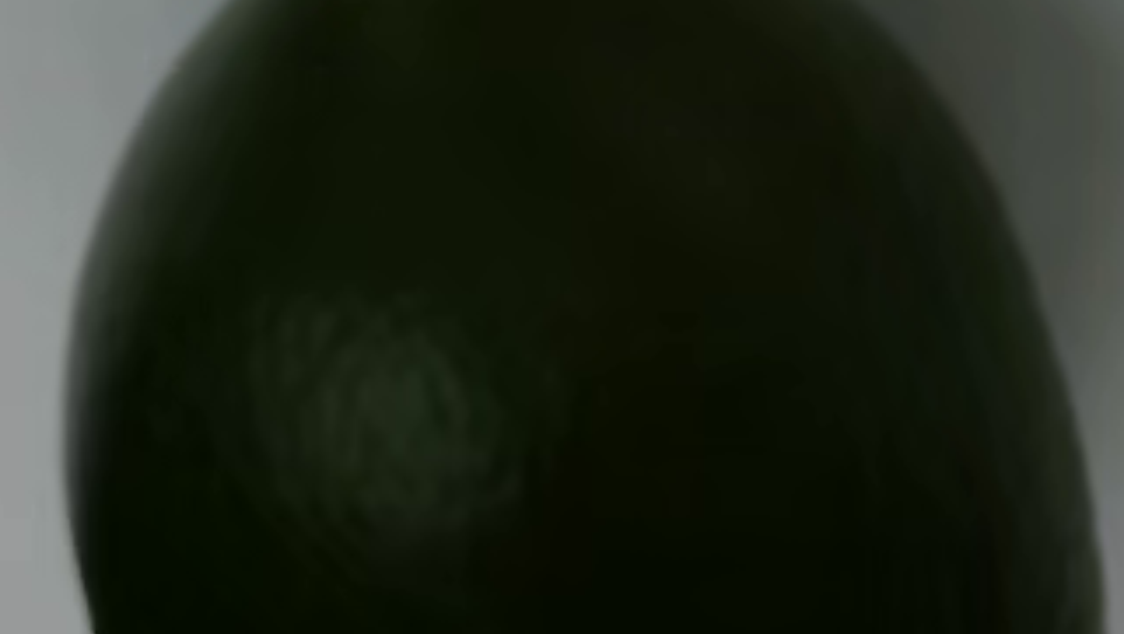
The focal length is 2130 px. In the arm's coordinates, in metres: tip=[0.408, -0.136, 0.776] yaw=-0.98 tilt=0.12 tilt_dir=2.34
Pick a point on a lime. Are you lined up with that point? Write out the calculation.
Lime: at (593, 369)
Spot straight below the gripper: (643, 547)
Offset right in the image: about -0.002 m
Offset up in the image: about 0.019 m
Image right, in the arm's axes = (cos(yaw), sin(yaw)) = (cos(-0.98), sin(-0.98)) = (0.557, -0.830)
Image up, in the arm's axes = (-sin(yaw), cos(yaw)) = (0.830, 0.557)
Move = offset right * image right + offset up * image up = -0.002 * (0.557, -0.830) + 0.019 * (0.830, 0.557) = (0.015, 0.012) m
Goal = tip + move = (0.408, -0.136) + (0.015, 0.012) = (0.423, -0.124) m
Length of the move = sqrt(0.015^2 + 0.012^2) = 0.019 m
Lined up (within 0.02 m)? 0.019 < 0.02, so yes
